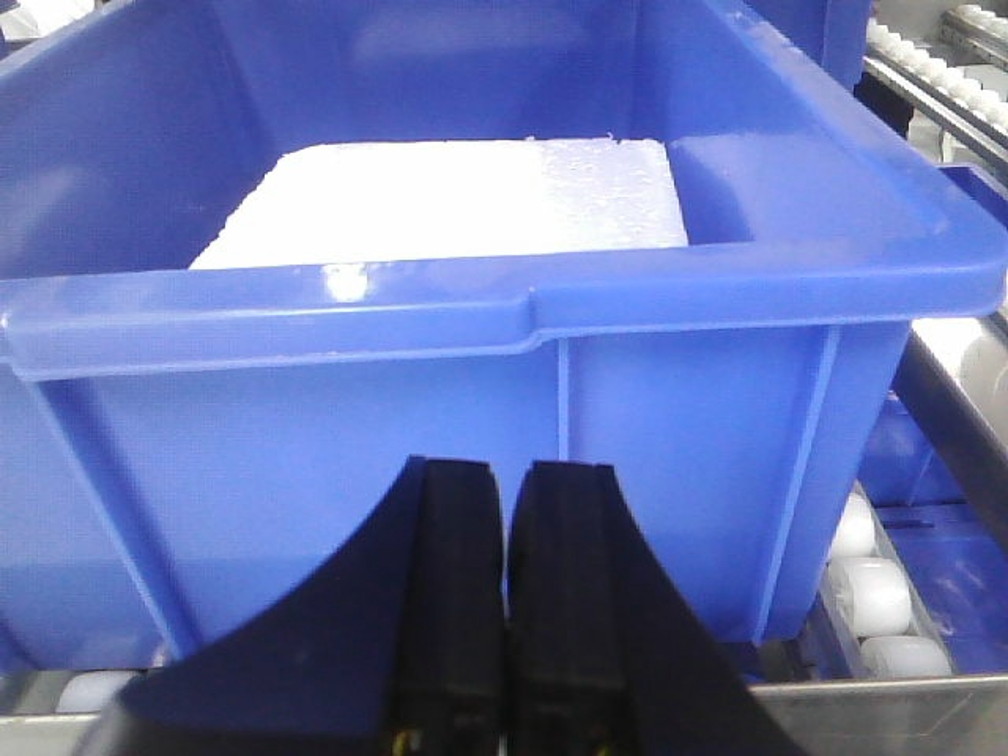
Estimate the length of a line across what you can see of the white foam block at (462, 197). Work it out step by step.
Physical span ≈ 24.3 cm
Edges: (239, 208), (673, 188)
Span in pixels = √((673 - 239)² + (208 - 188)²) = 434 px
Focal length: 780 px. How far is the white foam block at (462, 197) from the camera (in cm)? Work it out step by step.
Distance from the camera = focal length × physical span / span in pixels = 780 × 24.3 / 434 = 43.7 cm
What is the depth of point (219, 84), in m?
0.547
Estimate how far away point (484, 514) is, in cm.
10.1
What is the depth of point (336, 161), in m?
0.489
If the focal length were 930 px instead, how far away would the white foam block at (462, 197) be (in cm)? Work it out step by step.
Distance from the camera = focal length × physical span / span in pixels = 930 × 24.3 / 434 = 52.1 cm
